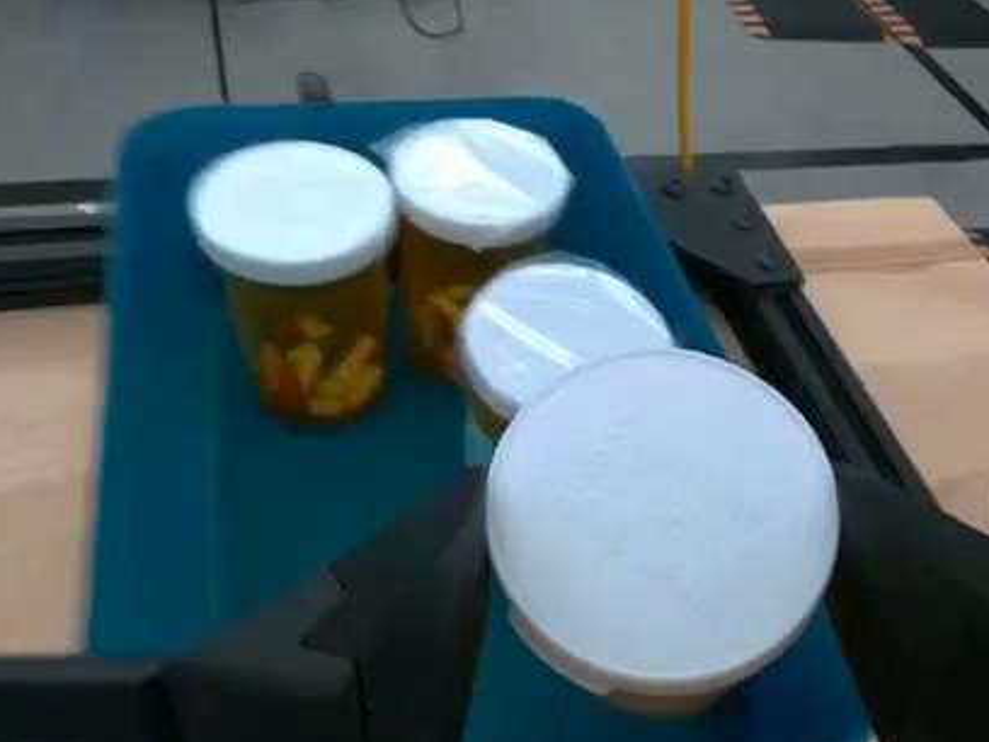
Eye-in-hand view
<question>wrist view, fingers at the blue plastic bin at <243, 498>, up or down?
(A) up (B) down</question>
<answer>(B) down</answer>
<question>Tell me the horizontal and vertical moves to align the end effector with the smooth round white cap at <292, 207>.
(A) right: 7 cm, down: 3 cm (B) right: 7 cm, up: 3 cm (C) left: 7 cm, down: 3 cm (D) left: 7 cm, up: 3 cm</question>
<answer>(D) left: 7 cm, up: 3 cm</answer>
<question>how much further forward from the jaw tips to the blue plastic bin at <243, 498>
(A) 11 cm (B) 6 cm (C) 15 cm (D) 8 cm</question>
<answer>(D) 8 cm</answer>
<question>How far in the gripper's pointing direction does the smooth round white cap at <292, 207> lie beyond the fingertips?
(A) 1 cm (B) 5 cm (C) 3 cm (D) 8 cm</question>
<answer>(D) 8 cm</answer>
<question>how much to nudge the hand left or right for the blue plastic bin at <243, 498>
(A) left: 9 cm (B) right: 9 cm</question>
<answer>(A) left: 9 cm</answer>
